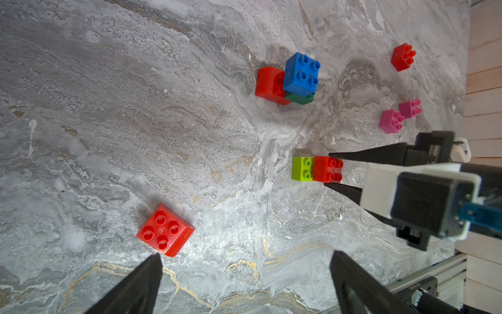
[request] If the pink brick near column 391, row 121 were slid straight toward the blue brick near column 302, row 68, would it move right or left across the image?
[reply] Left.
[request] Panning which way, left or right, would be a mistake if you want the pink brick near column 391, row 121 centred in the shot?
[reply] Left.
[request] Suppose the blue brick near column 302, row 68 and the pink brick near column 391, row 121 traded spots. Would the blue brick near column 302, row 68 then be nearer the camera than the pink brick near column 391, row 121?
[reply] No.
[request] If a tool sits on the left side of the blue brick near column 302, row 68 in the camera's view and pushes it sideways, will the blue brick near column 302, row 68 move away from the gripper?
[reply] Yes.
